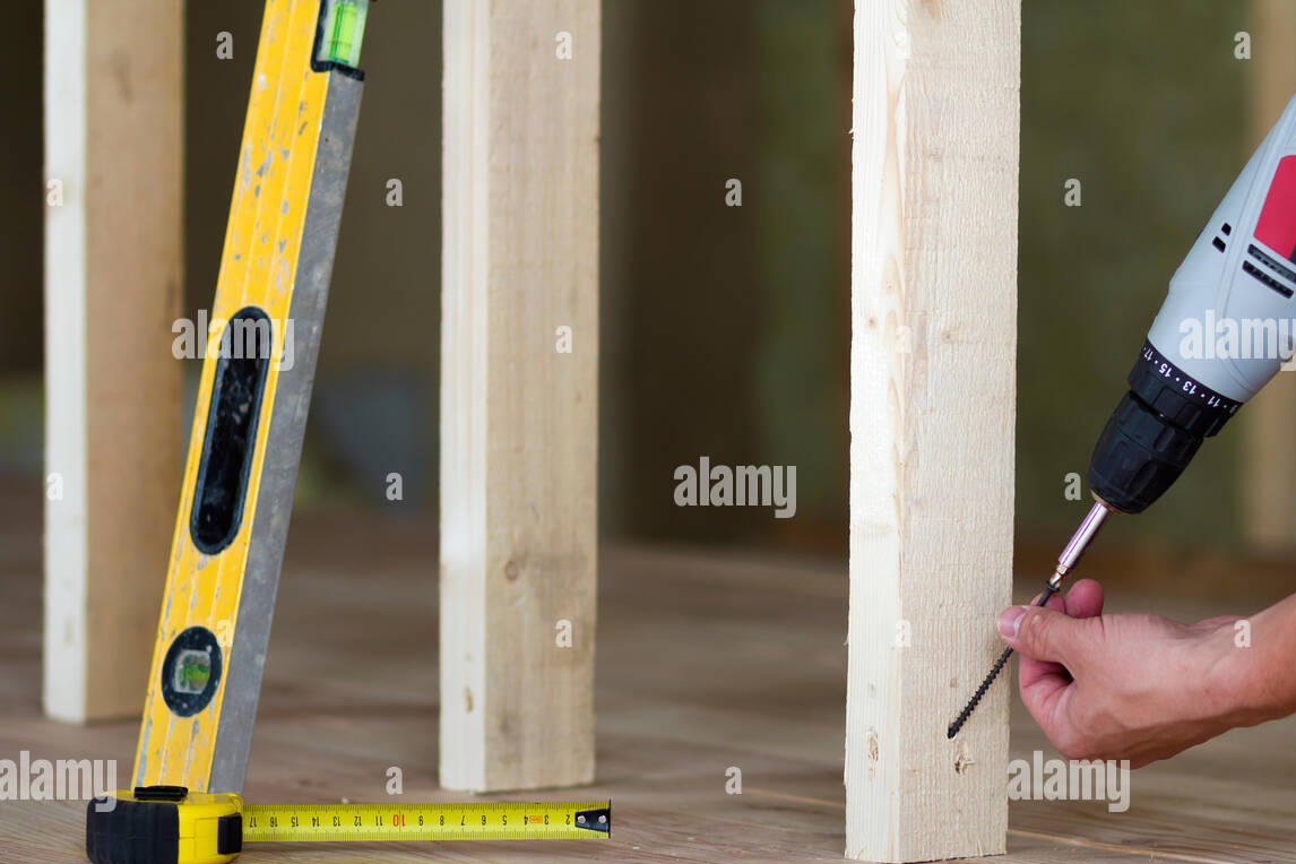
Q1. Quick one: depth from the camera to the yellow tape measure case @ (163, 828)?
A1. Roughly 124.3 centimetres from the viewpoint.

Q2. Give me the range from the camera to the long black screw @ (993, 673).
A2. 129.1 centimetres from the camera.

